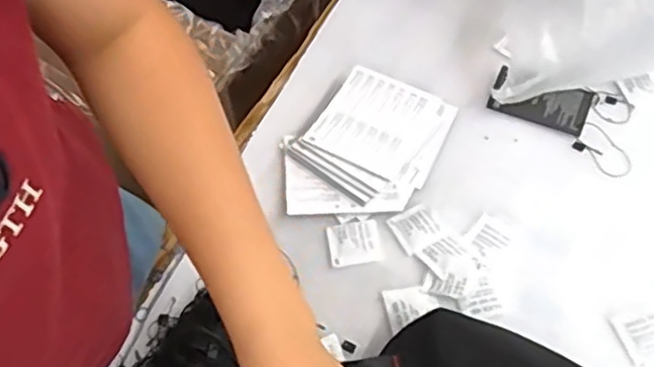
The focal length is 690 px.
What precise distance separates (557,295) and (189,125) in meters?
0.34

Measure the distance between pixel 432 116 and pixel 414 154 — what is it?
0.136 ft

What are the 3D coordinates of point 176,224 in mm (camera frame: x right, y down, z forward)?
(-87, 24, 401)

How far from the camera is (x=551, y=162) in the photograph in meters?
0.63

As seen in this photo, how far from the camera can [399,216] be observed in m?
0.59

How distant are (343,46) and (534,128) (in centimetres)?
20.3

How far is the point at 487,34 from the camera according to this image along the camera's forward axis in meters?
0.70

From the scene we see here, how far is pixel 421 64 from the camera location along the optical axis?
2.250 ft

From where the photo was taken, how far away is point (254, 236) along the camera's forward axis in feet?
1.29

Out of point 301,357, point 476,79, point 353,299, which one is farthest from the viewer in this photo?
point 476,79

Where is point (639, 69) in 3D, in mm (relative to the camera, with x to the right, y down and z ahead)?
(287, -105, 633)

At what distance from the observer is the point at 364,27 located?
716 mm

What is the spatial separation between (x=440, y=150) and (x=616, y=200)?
0.523ft

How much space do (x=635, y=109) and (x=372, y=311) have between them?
1.090 ft

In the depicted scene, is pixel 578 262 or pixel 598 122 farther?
pixel 598 122

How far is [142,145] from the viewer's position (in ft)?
1.29

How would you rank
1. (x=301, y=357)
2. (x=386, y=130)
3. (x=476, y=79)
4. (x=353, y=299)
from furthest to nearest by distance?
(x=476, y=79) > (x=386, y=130) > (x=353, y=299) > (x=301, y=357)

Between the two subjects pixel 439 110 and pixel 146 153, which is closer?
pixel 146 153

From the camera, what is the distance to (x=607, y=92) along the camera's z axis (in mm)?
665

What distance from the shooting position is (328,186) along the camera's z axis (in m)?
0.60

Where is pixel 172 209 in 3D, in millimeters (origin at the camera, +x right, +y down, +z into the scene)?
(-90, 15, 400)

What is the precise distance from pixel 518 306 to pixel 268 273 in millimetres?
249
